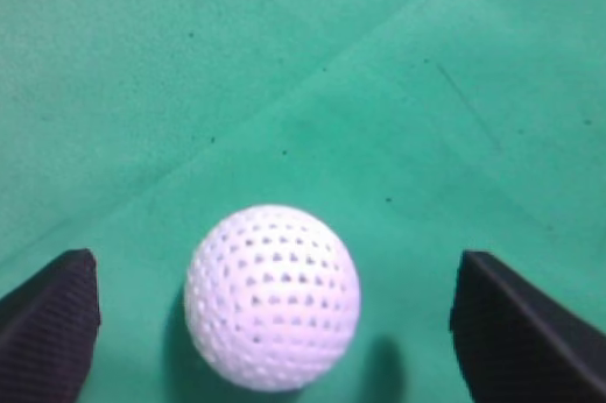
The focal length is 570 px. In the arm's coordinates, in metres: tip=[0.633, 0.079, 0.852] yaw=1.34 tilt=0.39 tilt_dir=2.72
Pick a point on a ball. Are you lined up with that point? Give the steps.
Ball: pixel (272, 296)
Going straight down, the gripper lands at: (281, 293)
Offset right in the image ≈ -0.002 m
Offset up in the image ≈ 0.001 m
Image right, in the arm's axes = (cos(yaw), sin(yaw)) = (cos(1.34), sin(1.34)) = (0.229, 0.973)
Image up, in the arm's axes = (-sin(yaw), cos(yaw)) = (-0.973, 0.229)
Move = offset right × image right + offset up × image up = -0.002 × (0.229, 0.973) + 0.001 × (-0.973, 0.229) = (-0.001, -0.002) m
Target = tip + move = (0.633, 0.079) + (-0.001, -0.002) = (0.632, 0.077) m
Length of the move = √((-0.001)² + (-0.002)²) = 0.002 m
Lined up (within 0.02 m)? 0.002 < 0.02, so yes
